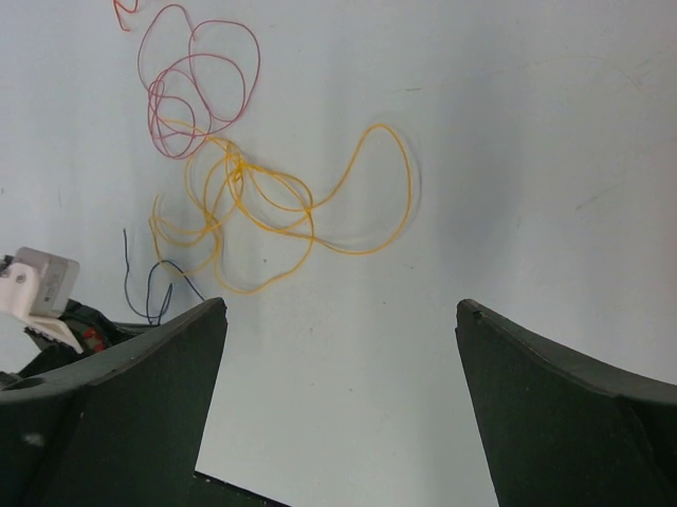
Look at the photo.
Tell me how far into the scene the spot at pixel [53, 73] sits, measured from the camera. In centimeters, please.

The spot at pixel [53, 73] sits about 52.2 cm away.

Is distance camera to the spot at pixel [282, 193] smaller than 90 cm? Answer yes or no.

yes

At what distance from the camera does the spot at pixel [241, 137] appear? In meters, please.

Looks like 0.400 m.

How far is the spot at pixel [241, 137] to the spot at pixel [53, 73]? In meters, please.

0.321 m or so.

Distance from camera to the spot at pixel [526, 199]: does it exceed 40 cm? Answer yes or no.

no

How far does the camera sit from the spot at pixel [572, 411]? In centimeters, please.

The camera is 7.2 cm from the spot at pixel [572, 411].

